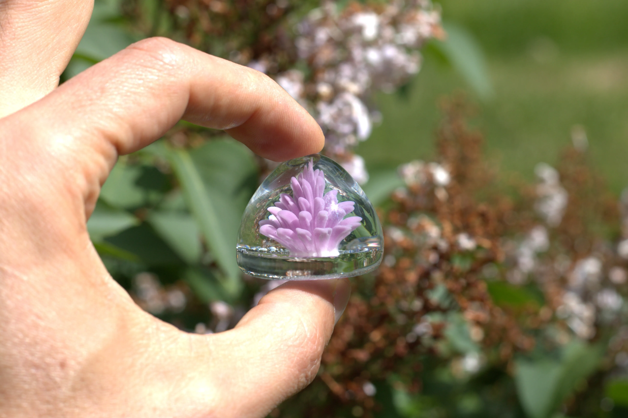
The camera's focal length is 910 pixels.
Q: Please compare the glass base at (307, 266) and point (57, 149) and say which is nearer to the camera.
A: point (57, 149)
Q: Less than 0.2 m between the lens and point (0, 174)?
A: yes
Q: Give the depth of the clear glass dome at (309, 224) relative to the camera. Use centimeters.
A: 19.8 cm
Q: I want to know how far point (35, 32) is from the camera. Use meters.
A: 0.197 m
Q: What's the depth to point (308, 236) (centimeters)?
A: 19.7 cm
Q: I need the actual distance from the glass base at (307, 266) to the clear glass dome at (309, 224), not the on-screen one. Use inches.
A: 0.4 in
